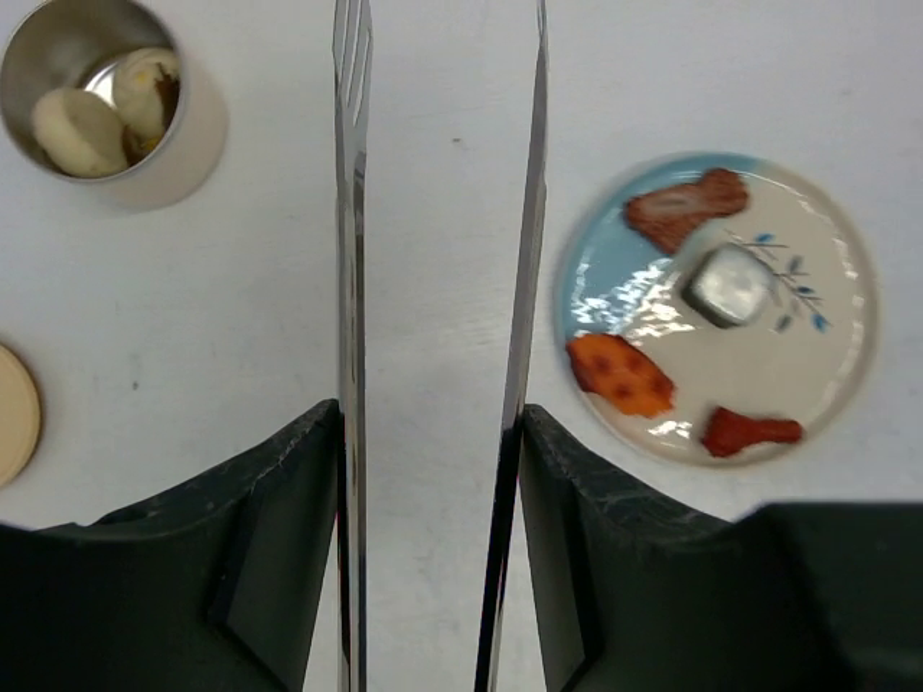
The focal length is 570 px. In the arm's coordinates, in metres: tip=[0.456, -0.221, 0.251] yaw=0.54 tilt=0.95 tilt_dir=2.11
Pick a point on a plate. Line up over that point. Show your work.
Plate: at (796, 364)
Going straight down, the gripper lands at: (446, 398)
Offset right in the image ≈ 0.230 m
Offset up in the image ≈ 0.024 m
Image right, in the arm's axes = (cos(yaw), sin(yaw)) = (cos(0.54), sin(0.54)) = (0.858, 0.514)
Image up, in the arm's axes = (-sin(yaw), cos(yaw)) = (-0.514, 0.858)
Move = offset right * image right + offset up * image up = 0.230 * (0.858, 0.514) + 0.024 * (-0.514, 0.858) = (0.185, 0.139) m
Goal = tip + move = (0.456, -0.221) + (0.185, 0.139) = (0.641, -0.082) m
Distance to move = sqrt(0.185^2 + 0.139^2) = 0.231 m
Lined up before the move (within 0.02 m)? 0.231 >= 0.02, so no
